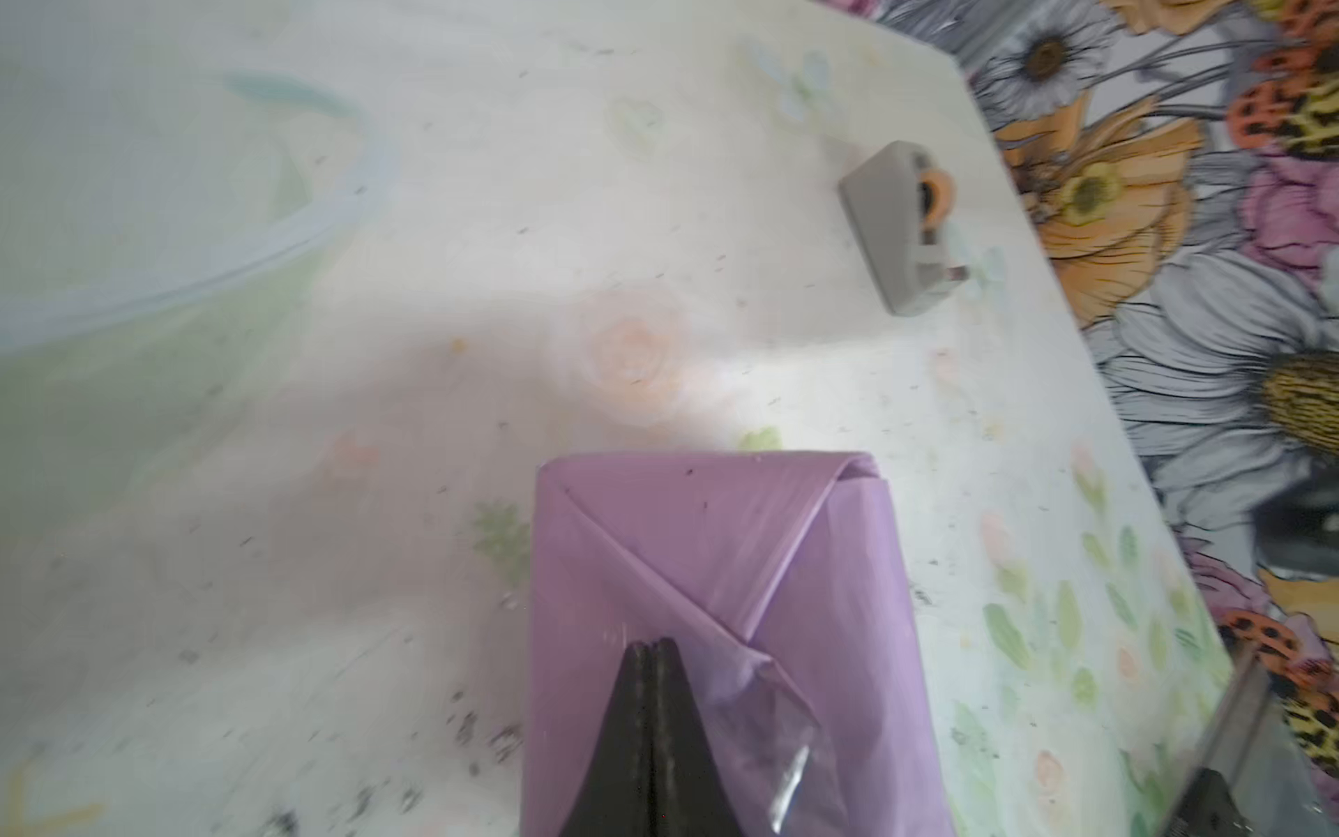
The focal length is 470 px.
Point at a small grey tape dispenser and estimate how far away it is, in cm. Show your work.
Pixel: (897, 224)
Edges: (880, 151), (941, 299)
Size in pixels = √((941 − 880)² + (299 − 151)²) = 160 px
Real size ≈ 11.7 cm
Depth = focal length × real size / size in pixels = 470 × 11.7 / 160 = 34.4 cm
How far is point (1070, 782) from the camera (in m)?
0.31
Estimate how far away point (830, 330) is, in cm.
33.4
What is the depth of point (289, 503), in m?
0.17
